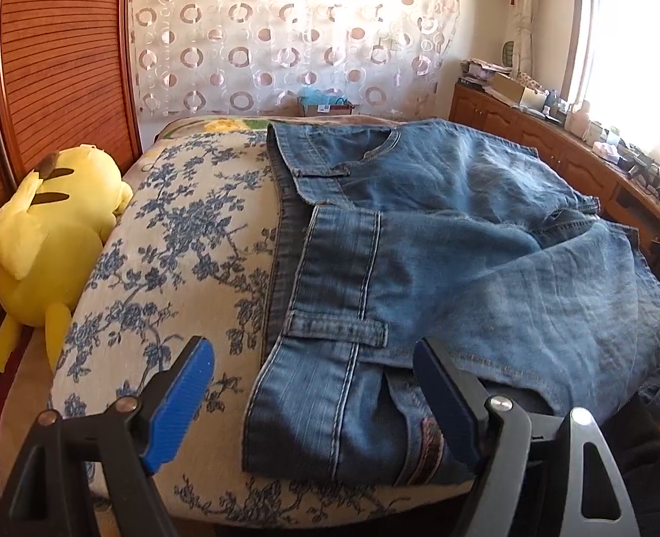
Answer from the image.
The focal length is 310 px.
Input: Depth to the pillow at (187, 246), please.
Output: 9.1 inches
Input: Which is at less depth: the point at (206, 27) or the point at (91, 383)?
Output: the point at (91, 383)
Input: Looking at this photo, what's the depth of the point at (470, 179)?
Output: 12.9 inches
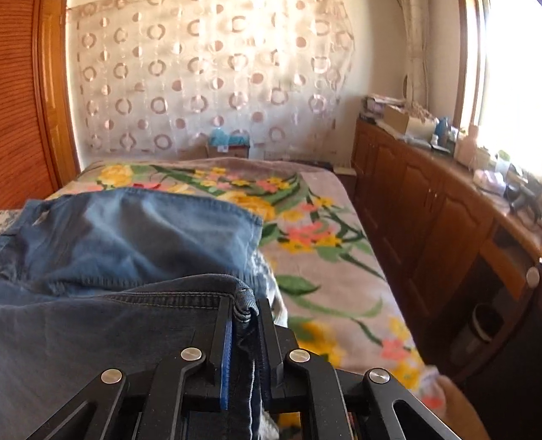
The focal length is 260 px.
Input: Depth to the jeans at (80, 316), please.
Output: 7.0 inches
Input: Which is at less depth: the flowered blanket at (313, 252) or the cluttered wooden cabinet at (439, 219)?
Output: the flowered blanket
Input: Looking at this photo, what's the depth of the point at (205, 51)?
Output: 63.9 inches
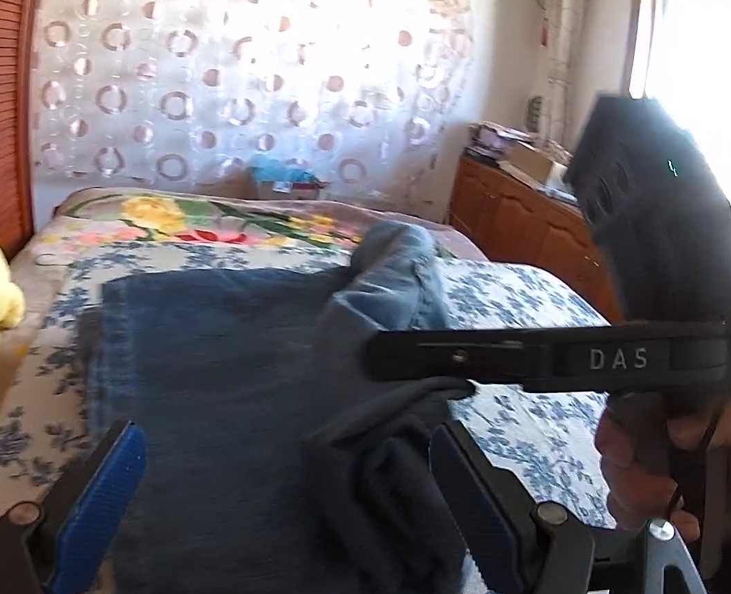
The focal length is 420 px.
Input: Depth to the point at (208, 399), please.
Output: 8.3 inches
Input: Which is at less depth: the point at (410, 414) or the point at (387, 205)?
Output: the point at (410, 414)
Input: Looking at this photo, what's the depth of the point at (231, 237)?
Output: 46.5 inches
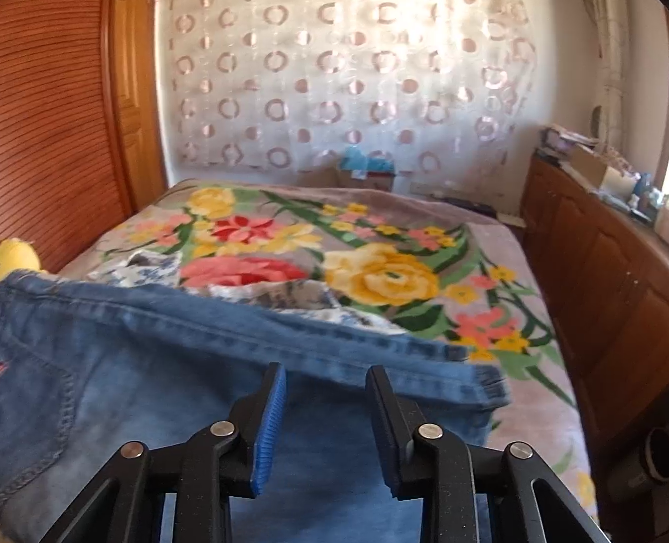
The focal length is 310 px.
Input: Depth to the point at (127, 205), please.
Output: 43.0 inches
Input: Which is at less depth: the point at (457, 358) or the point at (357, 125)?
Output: the point at (457, 358)
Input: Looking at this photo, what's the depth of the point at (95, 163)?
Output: 33.7 inches
